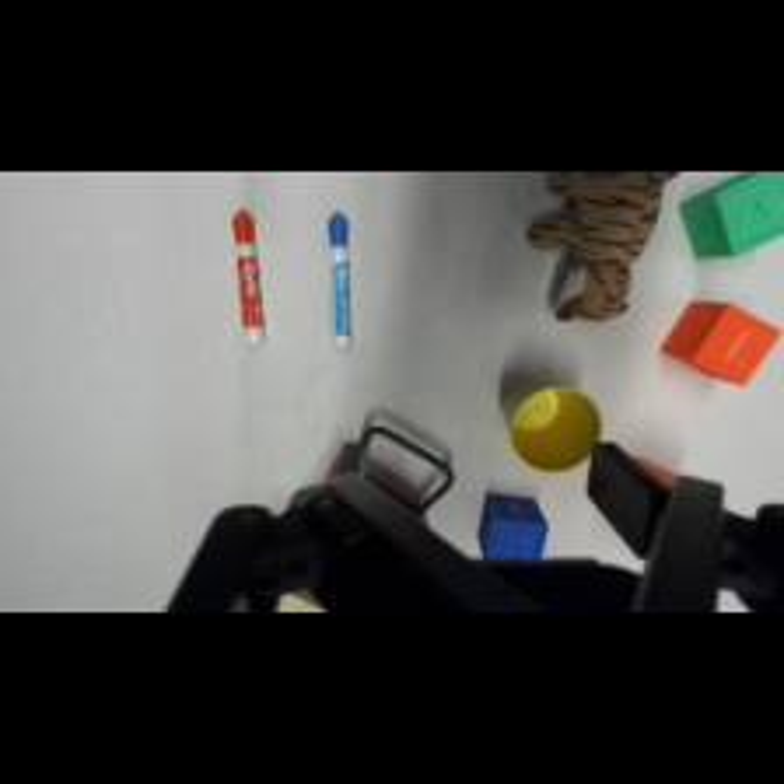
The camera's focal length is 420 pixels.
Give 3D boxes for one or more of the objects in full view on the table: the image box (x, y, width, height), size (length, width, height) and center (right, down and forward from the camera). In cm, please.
tiger plush toy: [528, 172, 151, 150], [12.1, 8.7, 7.2], [17.0, -12.6, 37.5] cm
blue marker: [329, 214, 25, 136], [12.2, 1.9, 1.6], [-5.0, -10.6, 42.0] cm
red marker: [234, 214, 32, 132], [12.3, 1.9, 1.6], [-13.8, -10.9, 42.3] cm
yellow cup: [508, 388, 94, 84], [7.9, 7.5, 7.1], [15.0, 2.6, 41.4] cm

